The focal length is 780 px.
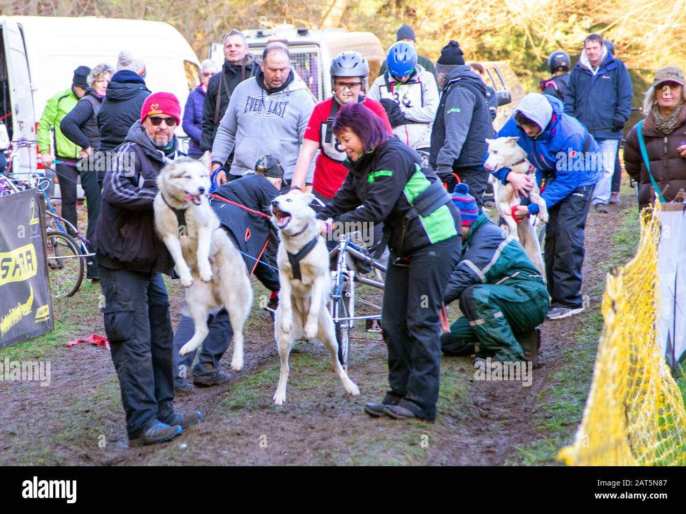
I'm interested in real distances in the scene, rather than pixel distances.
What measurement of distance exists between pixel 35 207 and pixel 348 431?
434 cm

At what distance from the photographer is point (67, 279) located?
28.7 feet

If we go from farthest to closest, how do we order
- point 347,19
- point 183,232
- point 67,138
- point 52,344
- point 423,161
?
point 347,19 > point 67,138 > point 52,344 > point 423,161 > point 183,232

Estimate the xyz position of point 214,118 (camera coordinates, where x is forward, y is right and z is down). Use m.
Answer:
(7.92, -1.30, -1.40)

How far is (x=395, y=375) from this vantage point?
4945 millimetres

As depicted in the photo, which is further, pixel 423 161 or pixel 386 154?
pixel 423 161

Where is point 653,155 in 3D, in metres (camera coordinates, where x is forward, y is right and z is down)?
(6.85, 2.72, -0.89)

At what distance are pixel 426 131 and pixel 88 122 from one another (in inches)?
153

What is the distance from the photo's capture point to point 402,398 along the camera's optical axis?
16.1 ft

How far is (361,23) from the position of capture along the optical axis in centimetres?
2305

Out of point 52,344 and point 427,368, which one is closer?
point 427,368

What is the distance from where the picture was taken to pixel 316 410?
5161mm

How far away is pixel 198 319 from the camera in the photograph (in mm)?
4724

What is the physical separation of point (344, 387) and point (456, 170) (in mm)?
3000

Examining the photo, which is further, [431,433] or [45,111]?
[45,111]

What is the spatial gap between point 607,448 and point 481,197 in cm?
467

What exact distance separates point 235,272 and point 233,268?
27mm

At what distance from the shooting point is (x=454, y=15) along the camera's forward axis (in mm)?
23025

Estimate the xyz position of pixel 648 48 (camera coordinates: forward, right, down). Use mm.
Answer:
(20421, 7967, -5451)

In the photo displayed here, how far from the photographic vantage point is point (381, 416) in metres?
4.82

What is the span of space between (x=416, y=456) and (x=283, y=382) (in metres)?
1.21

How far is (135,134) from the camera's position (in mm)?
4526

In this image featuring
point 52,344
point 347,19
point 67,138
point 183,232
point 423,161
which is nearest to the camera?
point 183,232
